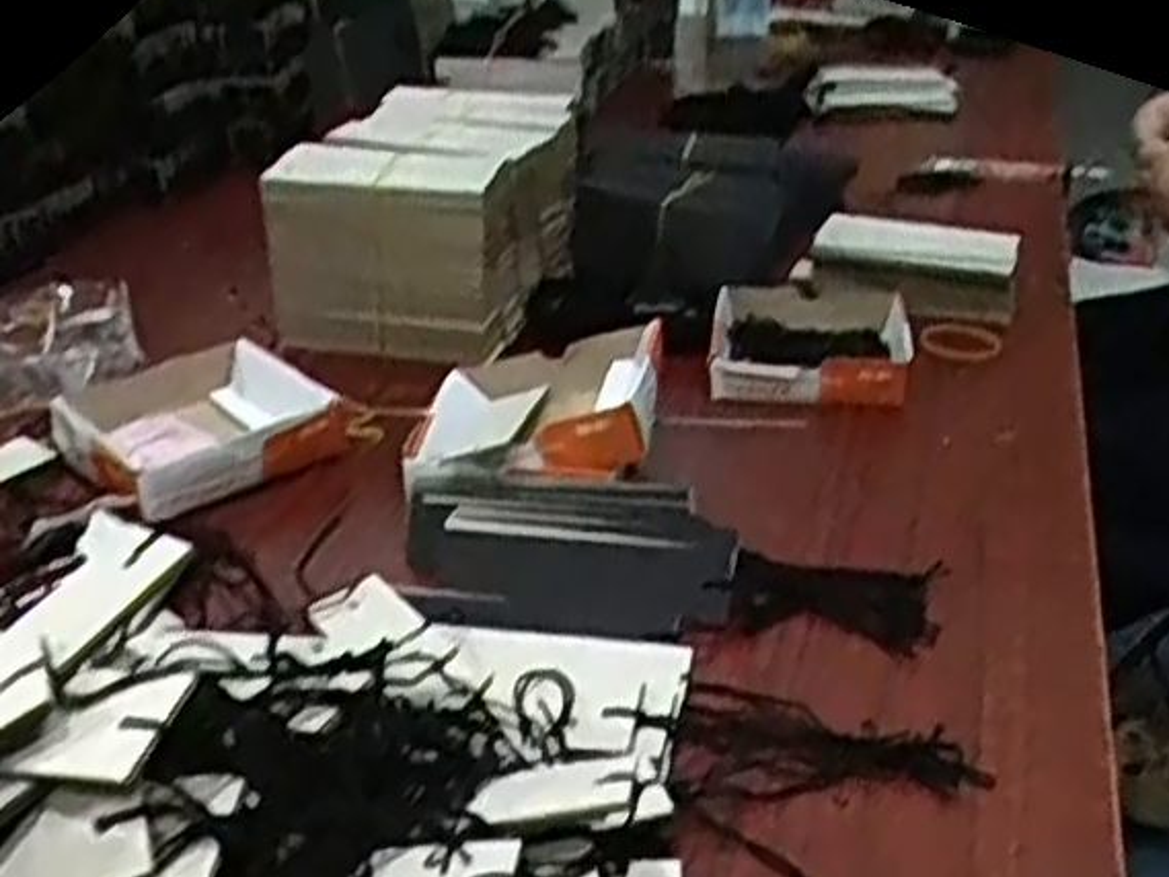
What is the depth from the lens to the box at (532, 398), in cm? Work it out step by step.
Edges: (402, 455), (658, 392)
Physical span across the view ≈ 13.3 cm
Span in pixels = √((658 − 402)² + (455 − 392)²) = 264 px
Focal length ≈ 1370 px
Depth = focal length × physical span / span in pixels = 1370 × 13.3 / 264 = 69.0 cm
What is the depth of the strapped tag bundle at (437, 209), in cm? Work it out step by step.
Edges: (258, 193), (576, 193)
Physical span across the view ≈ 21.0 cm
Span in pixels = 576 − 258 = 318 px
Depth = focal length × physical span / span in pixels = 1370 × 21.0 / 318 = 90.5 cm
